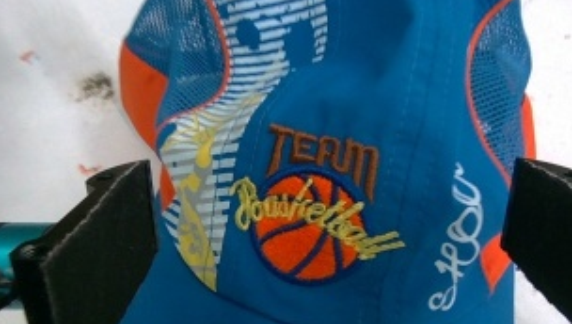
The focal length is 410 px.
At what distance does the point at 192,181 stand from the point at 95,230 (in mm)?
53

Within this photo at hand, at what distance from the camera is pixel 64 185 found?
7.44 inches

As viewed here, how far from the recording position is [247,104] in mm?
124

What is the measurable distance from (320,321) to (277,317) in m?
0.013

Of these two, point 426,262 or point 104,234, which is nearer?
point 104,234

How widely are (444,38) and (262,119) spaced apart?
0.179ft

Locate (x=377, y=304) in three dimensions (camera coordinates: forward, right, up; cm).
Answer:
(11.4, 2.5, -4.0)

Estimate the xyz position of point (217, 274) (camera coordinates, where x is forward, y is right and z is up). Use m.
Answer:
(0.124, -0.021, -0.034)

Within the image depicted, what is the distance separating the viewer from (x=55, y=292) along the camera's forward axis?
61mm

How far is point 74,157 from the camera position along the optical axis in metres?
0.198

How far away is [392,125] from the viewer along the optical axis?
10.6 centimetres

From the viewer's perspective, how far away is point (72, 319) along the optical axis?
0.065 metres

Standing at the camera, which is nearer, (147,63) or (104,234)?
(104,234)

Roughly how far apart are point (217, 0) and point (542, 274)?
0.441ft

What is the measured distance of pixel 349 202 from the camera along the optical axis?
10.9 cm

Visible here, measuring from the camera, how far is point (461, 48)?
0.114m

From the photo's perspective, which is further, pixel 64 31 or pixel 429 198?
pixel 64 31
